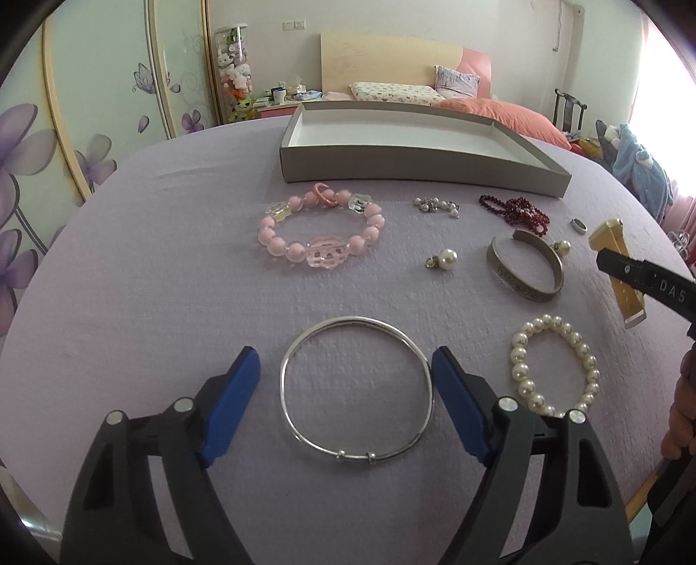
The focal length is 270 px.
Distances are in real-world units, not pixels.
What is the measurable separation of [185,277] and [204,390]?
10.3cm

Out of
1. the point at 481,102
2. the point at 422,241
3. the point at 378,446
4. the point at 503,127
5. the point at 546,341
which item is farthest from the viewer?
the point at 481,102

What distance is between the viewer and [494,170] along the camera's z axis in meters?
0.22

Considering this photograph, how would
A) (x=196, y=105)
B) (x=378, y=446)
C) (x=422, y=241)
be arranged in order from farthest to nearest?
(x=196, y=105) → (x=422, y=241) → (x=378, y=446)

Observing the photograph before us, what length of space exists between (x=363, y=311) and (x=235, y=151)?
0.911 feet

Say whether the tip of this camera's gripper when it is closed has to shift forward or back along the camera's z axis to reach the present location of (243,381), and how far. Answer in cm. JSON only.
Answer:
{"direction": "back", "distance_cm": 3.6}

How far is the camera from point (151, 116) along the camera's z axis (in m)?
0.88

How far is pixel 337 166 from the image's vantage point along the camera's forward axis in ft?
0.71

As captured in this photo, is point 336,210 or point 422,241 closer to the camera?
point 422,241

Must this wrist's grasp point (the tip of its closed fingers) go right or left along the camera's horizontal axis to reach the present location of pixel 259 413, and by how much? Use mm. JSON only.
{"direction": "left", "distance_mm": 38}

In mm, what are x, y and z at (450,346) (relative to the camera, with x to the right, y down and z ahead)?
(52, 31, 125)

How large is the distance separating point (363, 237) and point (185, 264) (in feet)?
0.41

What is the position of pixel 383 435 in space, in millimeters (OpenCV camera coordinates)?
(15, 64, 98)

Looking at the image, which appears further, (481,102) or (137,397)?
(481,102)

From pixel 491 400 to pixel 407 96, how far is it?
193.7cm

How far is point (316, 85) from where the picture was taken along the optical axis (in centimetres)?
169.9

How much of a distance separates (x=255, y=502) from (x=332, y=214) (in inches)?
7.25

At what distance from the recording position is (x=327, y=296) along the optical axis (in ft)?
0.48

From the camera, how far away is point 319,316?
0.14 m

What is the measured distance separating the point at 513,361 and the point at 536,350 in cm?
2.2

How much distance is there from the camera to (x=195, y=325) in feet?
0.43

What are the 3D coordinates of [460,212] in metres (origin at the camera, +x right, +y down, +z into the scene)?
(0.093, -0.059, 0.200)

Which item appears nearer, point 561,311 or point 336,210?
point 561,311

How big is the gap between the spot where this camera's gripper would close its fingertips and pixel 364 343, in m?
0.01

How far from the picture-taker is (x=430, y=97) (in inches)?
57.42

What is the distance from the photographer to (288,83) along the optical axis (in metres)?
1.66

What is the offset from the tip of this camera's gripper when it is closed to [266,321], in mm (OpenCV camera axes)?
(-42, -15, 4)
